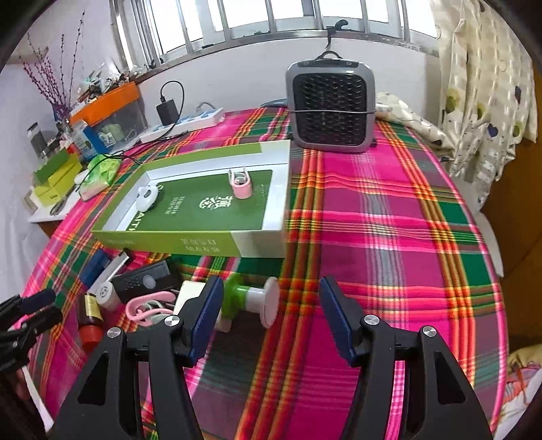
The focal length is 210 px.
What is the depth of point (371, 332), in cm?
6.7
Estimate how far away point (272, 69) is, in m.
0.493
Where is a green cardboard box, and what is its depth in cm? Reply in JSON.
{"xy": [196, 216], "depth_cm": 22.2}
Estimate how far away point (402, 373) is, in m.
0.090
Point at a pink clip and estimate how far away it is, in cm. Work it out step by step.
Position in the image: (240, 180)
Edges: (230, 185), (251, 181)
Size in the image = √((251 - 230)² + (185 - 181)²) = 21 px
Physical size ≈ 2.3 cm
Depth = focal length × physical size / size in the image = 210 × 2.3 / 21 = 23.0 cm
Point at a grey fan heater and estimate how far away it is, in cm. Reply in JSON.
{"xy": [332, 100], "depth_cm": 21.3}
